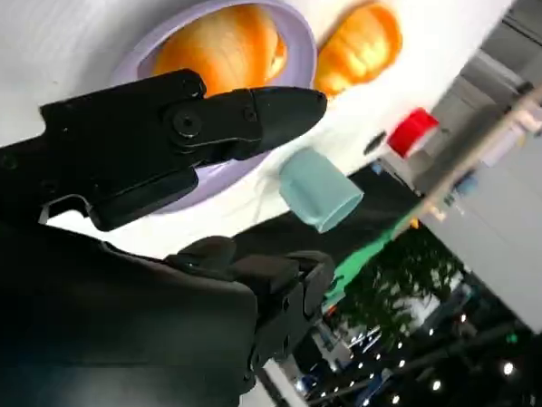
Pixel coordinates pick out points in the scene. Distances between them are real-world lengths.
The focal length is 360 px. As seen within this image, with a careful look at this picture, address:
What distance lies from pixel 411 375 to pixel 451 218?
3.19 meters

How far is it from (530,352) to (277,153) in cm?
451.9

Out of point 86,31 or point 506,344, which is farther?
point 506,344

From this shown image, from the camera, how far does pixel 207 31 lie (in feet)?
0.66

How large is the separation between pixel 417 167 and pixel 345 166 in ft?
4.98

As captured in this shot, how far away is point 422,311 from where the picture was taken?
4167mm

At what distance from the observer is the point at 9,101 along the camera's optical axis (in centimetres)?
18.4

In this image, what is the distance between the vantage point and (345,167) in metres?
0.68

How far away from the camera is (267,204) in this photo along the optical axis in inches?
21.65

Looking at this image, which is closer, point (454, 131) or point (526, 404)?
point (454, 131)

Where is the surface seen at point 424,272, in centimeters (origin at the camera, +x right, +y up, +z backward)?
(166.5, -75.0, -385.3)

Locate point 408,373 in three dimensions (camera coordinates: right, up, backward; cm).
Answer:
(179.6, -223.6, -459.6)

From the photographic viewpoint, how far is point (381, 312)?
4193mm

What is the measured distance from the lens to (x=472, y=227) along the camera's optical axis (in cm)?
225.3

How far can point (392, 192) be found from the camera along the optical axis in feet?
3.50

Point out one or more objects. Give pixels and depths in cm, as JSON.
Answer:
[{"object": "plated bread", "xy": [220, 49], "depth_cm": 20.5}]

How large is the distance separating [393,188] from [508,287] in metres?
1.78

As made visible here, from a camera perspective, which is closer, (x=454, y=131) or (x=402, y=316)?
(x=454, y=131)
